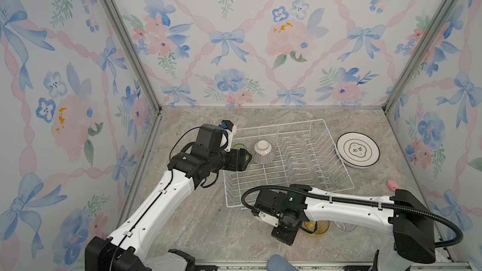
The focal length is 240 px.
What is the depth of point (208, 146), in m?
0.594
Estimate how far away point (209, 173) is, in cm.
59.8
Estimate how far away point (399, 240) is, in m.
0.437
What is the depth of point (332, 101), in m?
1.245
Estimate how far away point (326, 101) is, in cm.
124.5
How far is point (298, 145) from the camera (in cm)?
108.4
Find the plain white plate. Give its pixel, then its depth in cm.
(356, 150), 103.3 cm
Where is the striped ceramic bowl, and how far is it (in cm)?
(263, 154), 97.0 cm
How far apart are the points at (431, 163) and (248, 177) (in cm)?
73.4
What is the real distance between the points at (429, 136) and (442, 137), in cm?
7.4
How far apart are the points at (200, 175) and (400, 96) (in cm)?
106.2
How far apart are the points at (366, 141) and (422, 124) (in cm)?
23.2
